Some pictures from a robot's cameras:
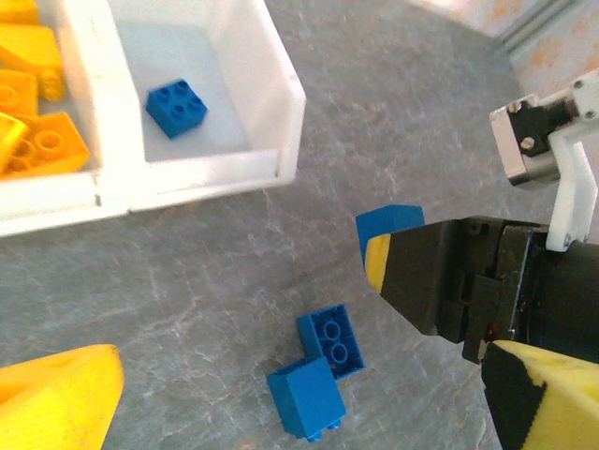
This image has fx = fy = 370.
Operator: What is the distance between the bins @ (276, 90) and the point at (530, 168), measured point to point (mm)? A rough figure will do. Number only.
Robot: 167
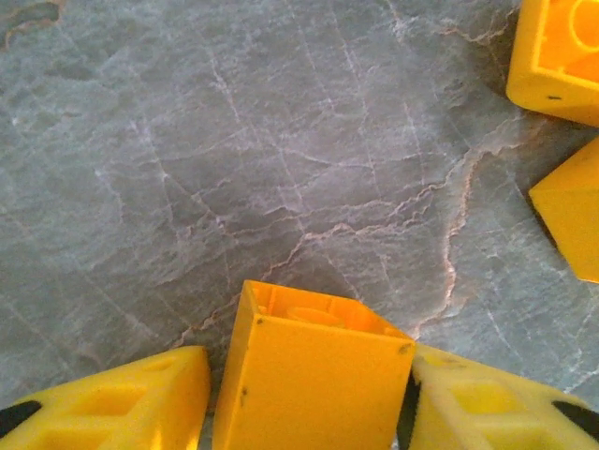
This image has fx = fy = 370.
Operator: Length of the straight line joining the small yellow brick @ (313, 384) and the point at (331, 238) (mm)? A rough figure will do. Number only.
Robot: 41
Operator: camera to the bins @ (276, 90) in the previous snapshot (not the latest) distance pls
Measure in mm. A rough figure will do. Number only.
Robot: 260
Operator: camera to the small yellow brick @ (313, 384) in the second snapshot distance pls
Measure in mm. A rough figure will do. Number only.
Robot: 67
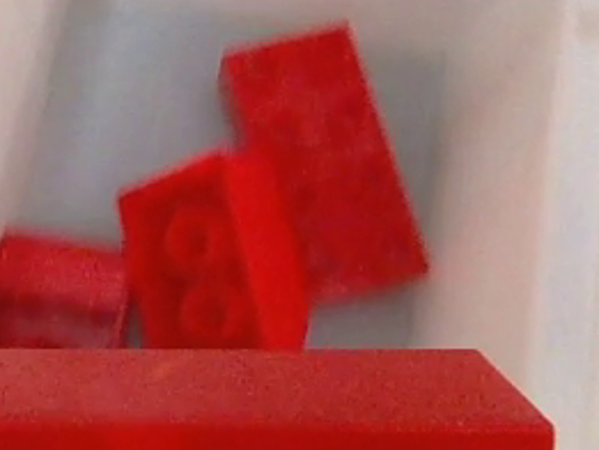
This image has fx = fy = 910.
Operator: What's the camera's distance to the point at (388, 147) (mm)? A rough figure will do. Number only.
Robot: 212
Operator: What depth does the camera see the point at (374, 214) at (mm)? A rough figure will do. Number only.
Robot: 209
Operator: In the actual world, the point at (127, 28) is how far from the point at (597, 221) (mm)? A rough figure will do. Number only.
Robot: 129
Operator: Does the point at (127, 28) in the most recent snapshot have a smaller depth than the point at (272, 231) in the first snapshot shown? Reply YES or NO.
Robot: YES
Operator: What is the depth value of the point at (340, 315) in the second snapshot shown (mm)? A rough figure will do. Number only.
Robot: 88
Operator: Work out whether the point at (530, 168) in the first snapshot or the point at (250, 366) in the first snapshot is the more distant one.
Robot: point at (250, 366) in the first snapshot
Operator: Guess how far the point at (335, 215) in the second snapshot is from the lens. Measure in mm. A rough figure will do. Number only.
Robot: 98
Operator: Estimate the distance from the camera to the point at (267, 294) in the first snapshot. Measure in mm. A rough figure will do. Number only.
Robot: 272
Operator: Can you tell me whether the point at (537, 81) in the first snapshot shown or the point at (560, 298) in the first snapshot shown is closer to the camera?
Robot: point at (560, 298) in the first snapshot shown
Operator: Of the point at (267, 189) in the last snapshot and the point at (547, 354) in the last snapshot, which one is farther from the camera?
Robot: point at (267, 189) in the last snapshot
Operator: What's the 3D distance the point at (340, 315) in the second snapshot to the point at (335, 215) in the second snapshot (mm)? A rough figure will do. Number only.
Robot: 26
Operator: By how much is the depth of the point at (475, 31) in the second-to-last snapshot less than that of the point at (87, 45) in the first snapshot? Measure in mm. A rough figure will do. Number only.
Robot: 86
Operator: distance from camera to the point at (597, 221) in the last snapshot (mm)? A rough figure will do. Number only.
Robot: 157
